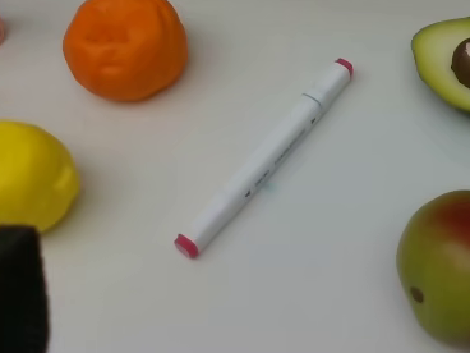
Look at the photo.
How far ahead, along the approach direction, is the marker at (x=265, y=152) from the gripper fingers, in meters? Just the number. 0.29
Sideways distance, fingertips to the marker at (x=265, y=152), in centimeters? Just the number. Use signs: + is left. 4
